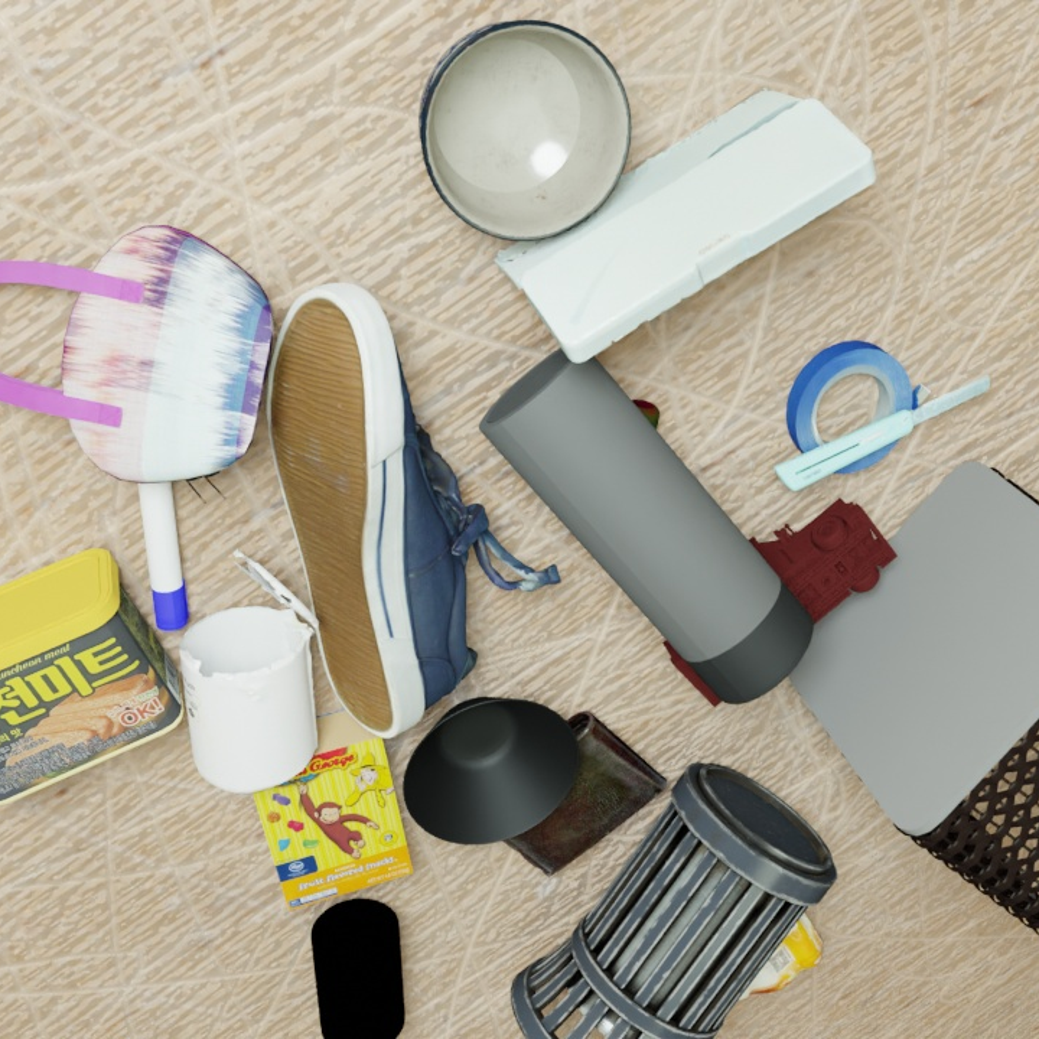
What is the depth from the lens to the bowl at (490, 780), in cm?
93.1
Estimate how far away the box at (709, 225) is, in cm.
74.2
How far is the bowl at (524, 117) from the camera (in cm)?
72.9
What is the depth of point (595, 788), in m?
0.980
